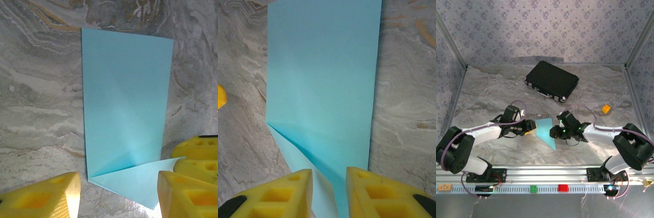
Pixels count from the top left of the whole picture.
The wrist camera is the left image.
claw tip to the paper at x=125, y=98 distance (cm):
7
